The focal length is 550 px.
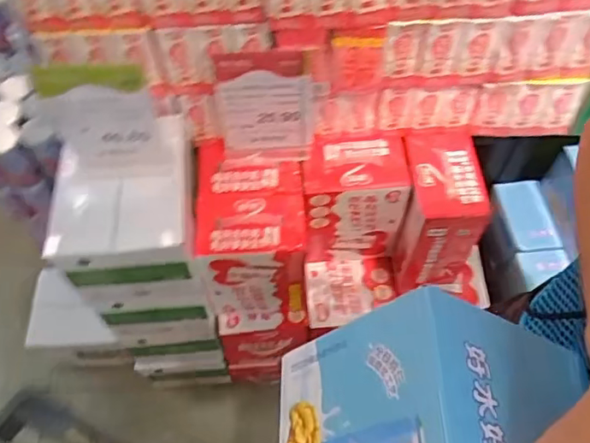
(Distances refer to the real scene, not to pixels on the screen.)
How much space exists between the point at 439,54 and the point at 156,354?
0.816 m

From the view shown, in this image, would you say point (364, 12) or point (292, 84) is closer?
point (364, 12)

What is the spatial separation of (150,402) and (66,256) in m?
0.720

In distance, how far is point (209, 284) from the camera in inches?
38.84

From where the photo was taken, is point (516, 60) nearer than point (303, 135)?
Yes

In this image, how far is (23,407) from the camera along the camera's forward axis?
608 millimetres

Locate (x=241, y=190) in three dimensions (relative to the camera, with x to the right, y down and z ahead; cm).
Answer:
(-9.4, -5.5, 96.1)

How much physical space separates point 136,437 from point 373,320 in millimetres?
1199

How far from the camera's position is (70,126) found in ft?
2.596

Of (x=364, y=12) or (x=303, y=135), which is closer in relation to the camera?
(x=364, y=12)

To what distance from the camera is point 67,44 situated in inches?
31.32

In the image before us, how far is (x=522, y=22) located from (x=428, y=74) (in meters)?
0.152

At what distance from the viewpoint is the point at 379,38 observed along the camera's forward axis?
0.809 m

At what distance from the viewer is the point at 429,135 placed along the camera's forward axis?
100.9cm

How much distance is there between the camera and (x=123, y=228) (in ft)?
2.647

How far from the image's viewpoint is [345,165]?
3.188 ft

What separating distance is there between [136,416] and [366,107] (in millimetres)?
953

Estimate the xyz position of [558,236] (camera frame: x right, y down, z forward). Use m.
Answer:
(0.531, 0.030, 1.106)

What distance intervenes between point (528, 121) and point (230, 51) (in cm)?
53.8

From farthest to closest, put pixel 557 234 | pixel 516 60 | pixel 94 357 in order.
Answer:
pixel 94 357 → pixel 557 234 → pixel 516 60

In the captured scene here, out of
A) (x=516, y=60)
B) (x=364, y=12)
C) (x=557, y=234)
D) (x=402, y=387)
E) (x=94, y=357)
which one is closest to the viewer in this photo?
(x=402, y=387)

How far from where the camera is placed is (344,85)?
0.876m

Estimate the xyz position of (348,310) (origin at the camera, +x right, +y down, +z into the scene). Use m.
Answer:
(0.112, 0.185, 1.148)
